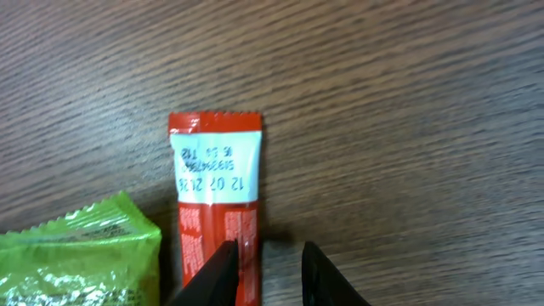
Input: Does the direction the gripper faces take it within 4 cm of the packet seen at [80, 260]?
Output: no
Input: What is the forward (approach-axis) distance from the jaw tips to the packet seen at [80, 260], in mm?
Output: 5 mm
